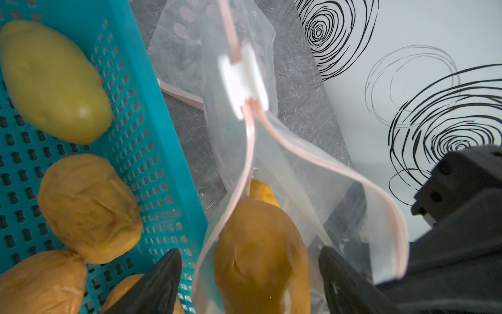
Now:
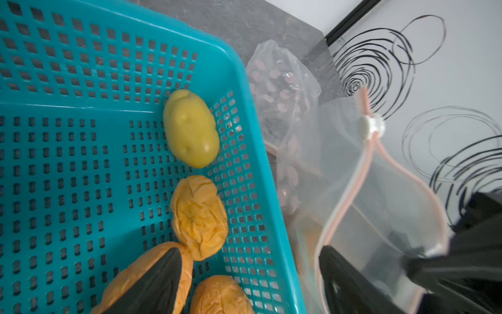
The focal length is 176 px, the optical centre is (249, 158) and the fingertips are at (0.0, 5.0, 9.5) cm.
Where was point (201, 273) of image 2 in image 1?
[120, 274]
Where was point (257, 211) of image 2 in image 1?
[167, 192]
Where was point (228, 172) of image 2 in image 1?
[130, 144]
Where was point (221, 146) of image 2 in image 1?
[115, 109]
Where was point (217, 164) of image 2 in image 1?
[118, 135]
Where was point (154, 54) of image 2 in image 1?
out of view
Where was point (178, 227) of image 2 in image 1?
[56, 229]
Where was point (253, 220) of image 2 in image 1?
[165, 205]
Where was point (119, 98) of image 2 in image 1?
out of view
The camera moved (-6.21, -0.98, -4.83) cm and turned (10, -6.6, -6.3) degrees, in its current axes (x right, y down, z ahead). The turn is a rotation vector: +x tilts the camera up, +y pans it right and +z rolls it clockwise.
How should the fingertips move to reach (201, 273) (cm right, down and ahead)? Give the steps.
Same point in image 1: (120, 274)
Lens distortion: small
Corrected for the turn = (120, 274) rotated by (-10, 6.6, 6.3) degrees = (121, 296)
Disparity in x = 121 - 201 = -80 px
Pixels from centre = 121 - 249 = -128 px
Depth = (focal length * move right - pixels from centre * move ahead) / disparity = (176 * (-6.21) - (-128) * (-4.83)) / (-80) = (-1092.96 - 618.24) / (-80) = -1711.2 / (-80) = 21.4 cm
Right of the camera ~ -5.9 cm
Down from the camera ~ 13.2 cm
Offset = (right, down, depth) - fingertips = (-5.9, 13.2, 21.4) - (0.0, 5.0, 9.5) = (-5.9, 8.2, 11.9) cm
Between the fingers? no
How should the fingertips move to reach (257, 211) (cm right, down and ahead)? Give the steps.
Same point in image 1: (167, 192)
Lens distortion: small
Corrected for the turn = (167, 192) rotated by (-10, 6.6, 6.3) degrees = (183, 215)
Disparity in x = 183 - 257 = -74 px
Pixels from centre = 183 - 249 = -66 px
Depth = (focal length * move right - pixels from centre * move ahead) / disparity = (176 * (-6.21) - (-66) * (-4.83)) / (-74) = (-1092.96 - 318.78) / (-74) = -1411.74 / (-74) = 19.1 cm
Right of the camera ~ 0.9 cm
Down from the camera ~ 5.4 cm
Offset = (right, down, depth) - fingertips = (0.9, 5.4, 19.1) - (0.0, 5.0, 9.5) = (0.9, 0.4, 9.6) cm
Between the fingers? no
